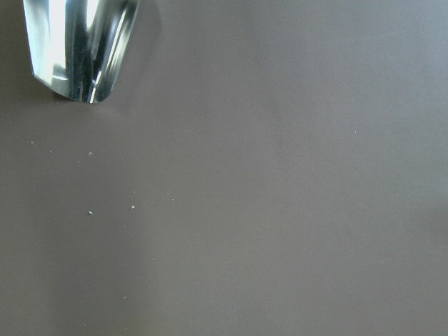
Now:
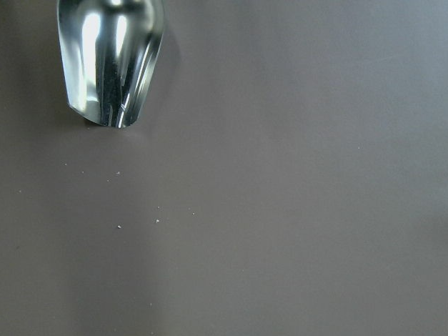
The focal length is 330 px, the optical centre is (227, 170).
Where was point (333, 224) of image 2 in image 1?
[324, 214]
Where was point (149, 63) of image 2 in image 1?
[124, 32]
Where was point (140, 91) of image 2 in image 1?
[113, 64]
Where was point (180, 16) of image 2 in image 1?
out of view
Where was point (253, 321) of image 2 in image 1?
[235, 317]
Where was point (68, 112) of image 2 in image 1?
[34, 83]
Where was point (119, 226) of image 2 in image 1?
[91, 212]
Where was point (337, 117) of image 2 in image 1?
[332, 98]
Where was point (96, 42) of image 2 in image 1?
[66, 7]
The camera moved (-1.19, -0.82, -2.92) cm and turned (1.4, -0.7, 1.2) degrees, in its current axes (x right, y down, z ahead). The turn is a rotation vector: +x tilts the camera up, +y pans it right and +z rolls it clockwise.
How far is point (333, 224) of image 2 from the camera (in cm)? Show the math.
Same point in image 1: (324, 214)
Lens distortion: small
Corrected for the turn = (324, 214) rotated by (-1.4, 0.7, -1.2) degrees = (330, 220)
Parallax in y = 220 − 224 = -4 px, too small to triangulate
Depth ≈ 34.1 cm
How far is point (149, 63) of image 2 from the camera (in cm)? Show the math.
Same point in image 1: (124, 32)
Lens distortion: small
Corrected for the turn = (124, 32) rotated by (-1.4, 0.7, -1.2) degrees = (127, 44)
Parallax in x = 127 − 149 = -22 px
Pixels from centre = 127 − 227 = -100 px
Depth = (focal length × move right − pixels from centre × move ahead) / parallax = (330 × (-1.19) − (-100) × (-2.92)) / (-22) = (-392.7 − 292) / (-22) = -684.7 / (-22) = 31.1 cm
